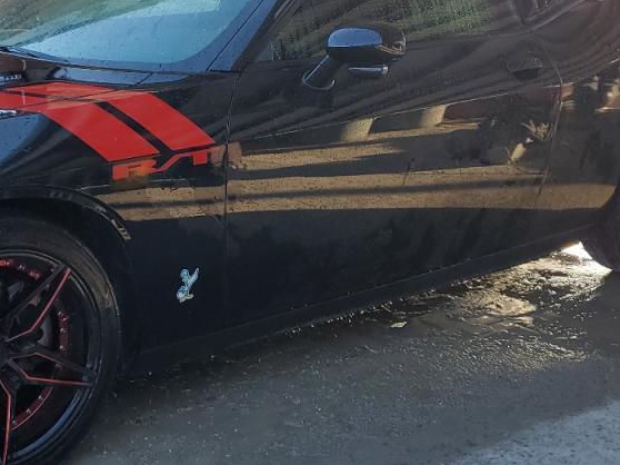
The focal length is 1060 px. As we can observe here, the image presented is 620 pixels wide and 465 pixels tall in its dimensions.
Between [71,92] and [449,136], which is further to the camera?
[449,136]

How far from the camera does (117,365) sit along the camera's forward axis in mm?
2867

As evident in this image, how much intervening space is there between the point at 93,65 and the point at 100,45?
0.42ft

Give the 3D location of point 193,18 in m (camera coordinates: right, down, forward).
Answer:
(-0.34, -0.64, 3.14)

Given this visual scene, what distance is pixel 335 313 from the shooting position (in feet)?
11.1

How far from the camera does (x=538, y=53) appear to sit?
3.78m

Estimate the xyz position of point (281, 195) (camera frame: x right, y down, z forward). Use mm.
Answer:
(-82, -107, 3054)

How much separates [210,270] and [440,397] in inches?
37.0

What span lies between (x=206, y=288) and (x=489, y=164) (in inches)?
45.9

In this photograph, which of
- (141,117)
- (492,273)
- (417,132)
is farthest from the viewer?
(492,273)

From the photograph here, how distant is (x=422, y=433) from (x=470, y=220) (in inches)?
31.2

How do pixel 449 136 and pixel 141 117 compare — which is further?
pixel 449 136

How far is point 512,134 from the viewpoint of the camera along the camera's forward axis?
3.68m

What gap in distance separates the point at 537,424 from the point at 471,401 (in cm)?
22

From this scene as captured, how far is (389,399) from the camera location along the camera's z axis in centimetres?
341

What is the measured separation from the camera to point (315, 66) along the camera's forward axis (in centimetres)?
312

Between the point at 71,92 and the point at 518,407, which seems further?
the point at 518,407

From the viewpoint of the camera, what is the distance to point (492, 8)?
3736mm

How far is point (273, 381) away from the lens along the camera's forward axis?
349cm

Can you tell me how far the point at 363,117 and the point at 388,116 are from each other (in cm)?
10

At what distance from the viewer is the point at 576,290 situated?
4581mm

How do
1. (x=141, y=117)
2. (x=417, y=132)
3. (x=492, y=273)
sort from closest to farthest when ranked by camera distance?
(x=141, y=117)
(x=417, y=132)
(x=492, y=273)

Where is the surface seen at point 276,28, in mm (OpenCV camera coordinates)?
(-98, -591, 3069)
